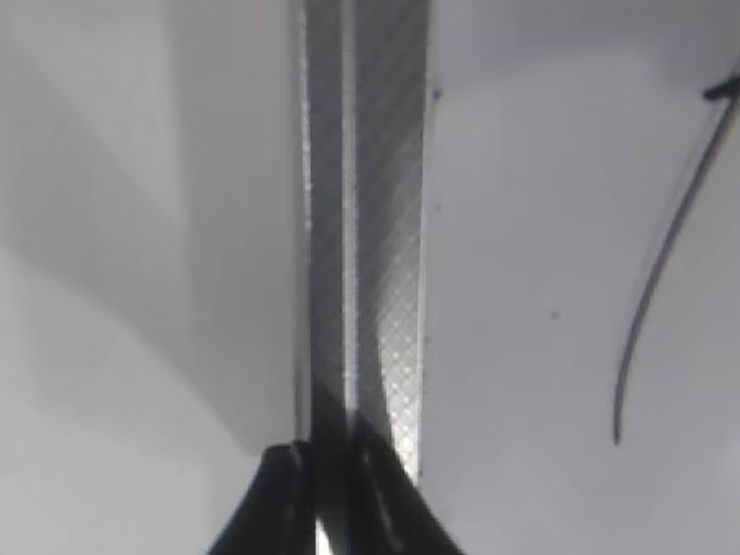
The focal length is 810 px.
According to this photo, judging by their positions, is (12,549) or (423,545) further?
(12,549)

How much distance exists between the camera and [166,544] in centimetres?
14.4

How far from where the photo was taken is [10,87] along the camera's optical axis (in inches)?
4.44

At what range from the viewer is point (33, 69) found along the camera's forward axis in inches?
4.43

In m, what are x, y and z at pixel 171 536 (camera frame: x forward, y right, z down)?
(0.144, -0.036, 0.047)

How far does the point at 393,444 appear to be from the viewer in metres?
0.124

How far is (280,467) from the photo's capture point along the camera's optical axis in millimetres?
106

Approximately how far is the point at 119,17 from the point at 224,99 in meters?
0.018

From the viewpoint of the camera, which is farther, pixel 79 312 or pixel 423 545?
pixel 79 312

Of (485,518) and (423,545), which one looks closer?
(423,545)

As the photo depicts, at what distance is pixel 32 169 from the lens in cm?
11.7

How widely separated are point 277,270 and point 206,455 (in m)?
0.037

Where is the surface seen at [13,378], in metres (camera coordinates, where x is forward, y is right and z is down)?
(0.128, -0.058, 0.016)

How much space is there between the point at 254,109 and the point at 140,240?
2.8 centimetres

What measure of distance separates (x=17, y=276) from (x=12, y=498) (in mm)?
41

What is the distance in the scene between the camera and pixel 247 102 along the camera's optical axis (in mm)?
116

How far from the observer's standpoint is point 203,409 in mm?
135

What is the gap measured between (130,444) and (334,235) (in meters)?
0.055

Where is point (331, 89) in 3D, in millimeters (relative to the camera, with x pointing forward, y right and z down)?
(109, -5, -25)

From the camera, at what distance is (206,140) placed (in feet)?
0.389
